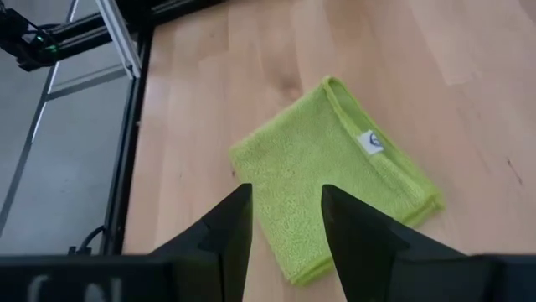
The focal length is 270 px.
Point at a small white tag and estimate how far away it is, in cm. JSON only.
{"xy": [367, 138], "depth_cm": 26.9}
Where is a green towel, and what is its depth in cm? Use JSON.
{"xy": [321, 146], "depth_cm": 29.7}
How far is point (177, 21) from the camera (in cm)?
46.8
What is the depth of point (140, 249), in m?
0.315
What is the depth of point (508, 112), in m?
0.252
